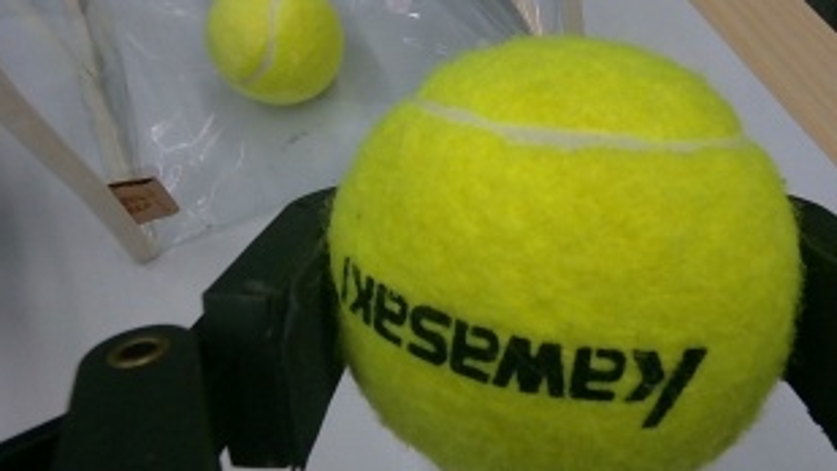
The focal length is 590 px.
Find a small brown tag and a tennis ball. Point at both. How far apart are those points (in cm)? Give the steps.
Small brown tag: at (144, 198), depth ~ 24.7 cm
Tennis ball: at (567, 253), depth ~ 6.2 cm
Gap in the image plane ~ 15.7 cm
Depth gap = 24.7 - 6.2 = 18.5 cm
Straight-line distance = sqrt(gap in the image plane**2 + depth gap**2) = sqrt(15.7**2 + 18.5**2) = 24.3 cm
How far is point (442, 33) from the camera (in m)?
0.36
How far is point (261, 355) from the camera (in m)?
0.07
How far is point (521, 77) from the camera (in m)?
0.07
